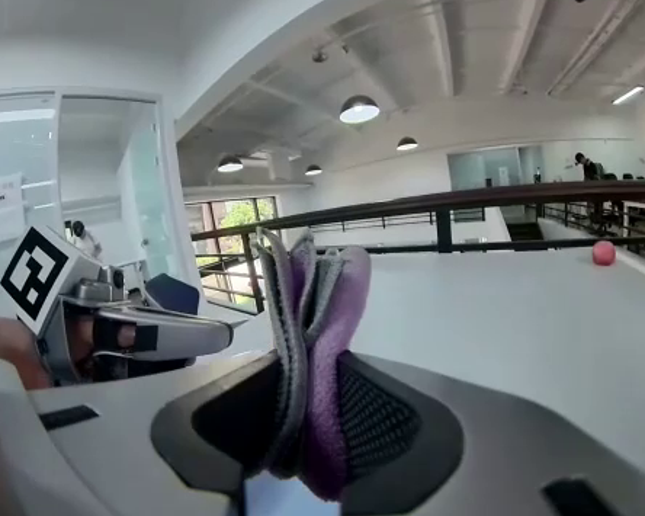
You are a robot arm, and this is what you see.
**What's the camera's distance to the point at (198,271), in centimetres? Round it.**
210

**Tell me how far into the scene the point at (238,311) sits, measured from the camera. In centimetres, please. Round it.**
216

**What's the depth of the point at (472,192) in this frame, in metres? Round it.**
0.77

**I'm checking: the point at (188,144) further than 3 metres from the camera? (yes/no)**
Yes

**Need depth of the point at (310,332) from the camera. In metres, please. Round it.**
0.10

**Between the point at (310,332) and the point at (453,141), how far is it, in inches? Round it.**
274

